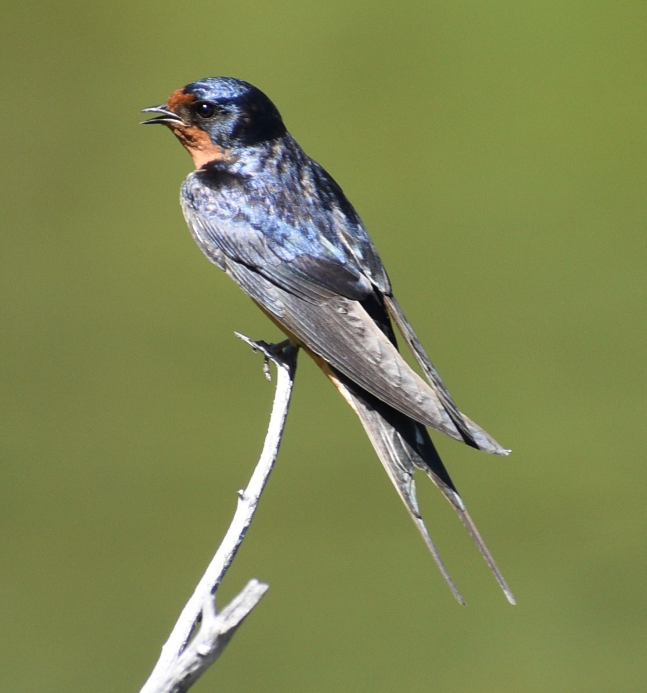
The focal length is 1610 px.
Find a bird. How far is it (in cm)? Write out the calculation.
Pixel: (315, 281)
Edges: (187, 85), (511, 601)
Size in the image = √((511 - 187)² + (601 - 85)²) = 609 px
Real size ≈ 16.3 cm
Depth = focal length × real size / size in the image = 1610 × 16.3 / 609 = 43.1 cm
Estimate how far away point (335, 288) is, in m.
0.42
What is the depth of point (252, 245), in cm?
43.4
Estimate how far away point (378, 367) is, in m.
0.40
